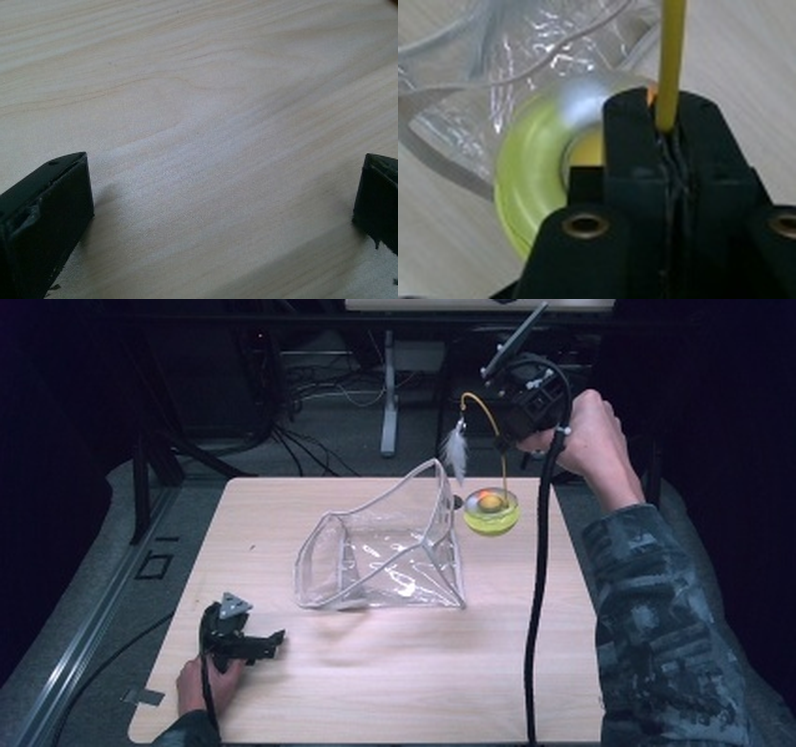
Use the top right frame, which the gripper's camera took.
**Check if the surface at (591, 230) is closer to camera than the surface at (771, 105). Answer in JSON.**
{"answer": true}

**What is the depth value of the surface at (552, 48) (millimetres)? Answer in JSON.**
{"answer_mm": 435}

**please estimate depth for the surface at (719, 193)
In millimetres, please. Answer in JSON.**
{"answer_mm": 80}

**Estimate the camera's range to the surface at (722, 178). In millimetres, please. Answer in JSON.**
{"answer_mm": 81}

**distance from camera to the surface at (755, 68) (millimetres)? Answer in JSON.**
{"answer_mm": 463}

